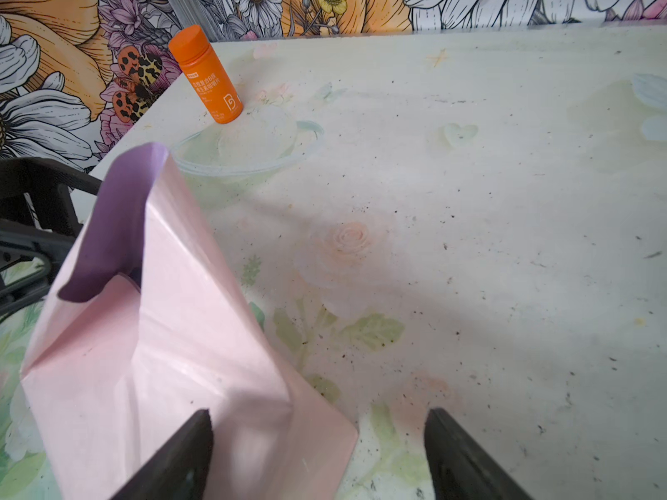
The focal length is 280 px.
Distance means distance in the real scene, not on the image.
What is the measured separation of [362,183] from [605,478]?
273 millimetres

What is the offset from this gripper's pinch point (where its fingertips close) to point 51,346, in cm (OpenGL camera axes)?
(-12.7, 1.3, -3.0)

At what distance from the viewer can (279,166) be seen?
1.204ft

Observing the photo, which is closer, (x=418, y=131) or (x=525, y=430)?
(x=525, y=430)

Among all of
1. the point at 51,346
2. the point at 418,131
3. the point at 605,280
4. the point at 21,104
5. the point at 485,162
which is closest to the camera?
the point at 51,346

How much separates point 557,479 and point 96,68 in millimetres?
823

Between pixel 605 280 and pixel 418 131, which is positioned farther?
pixel 418 131

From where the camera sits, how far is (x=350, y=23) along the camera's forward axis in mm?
504

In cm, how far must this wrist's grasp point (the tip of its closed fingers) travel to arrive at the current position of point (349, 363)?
13.8

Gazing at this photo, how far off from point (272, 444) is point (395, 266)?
0.628ft

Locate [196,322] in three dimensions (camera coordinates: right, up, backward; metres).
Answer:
(-0.047, -0.023, -0.092)

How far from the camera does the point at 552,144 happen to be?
27.7 centimetres

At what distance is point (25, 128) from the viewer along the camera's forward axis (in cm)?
46.4

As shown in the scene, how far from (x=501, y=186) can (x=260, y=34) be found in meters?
0.59

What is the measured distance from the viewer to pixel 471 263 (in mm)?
241

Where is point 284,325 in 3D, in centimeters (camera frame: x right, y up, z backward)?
(-4.6, -6.7, -25.5)

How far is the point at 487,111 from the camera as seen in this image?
318 millimetres

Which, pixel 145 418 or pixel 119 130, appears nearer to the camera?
pixel 145 418

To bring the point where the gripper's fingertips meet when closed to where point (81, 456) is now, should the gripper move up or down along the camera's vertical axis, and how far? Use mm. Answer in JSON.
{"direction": "down", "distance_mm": 21}

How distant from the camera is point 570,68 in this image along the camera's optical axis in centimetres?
31.7

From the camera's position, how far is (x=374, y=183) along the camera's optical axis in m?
0.31

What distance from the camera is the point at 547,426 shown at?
177 millimetres

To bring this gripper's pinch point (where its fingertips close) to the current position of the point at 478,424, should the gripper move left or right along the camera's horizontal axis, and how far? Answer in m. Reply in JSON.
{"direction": "right", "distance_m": 0.102}

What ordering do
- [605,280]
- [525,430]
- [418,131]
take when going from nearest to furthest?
1. [525,430]
2. [605,280]
3. [418,131]

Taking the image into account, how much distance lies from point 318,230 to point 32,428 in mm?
363

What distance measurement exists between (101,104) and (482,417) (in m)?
0.77

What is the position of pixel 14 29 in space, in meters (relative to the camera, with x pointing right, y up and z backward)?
(-0.505, 0.326, -0.433)
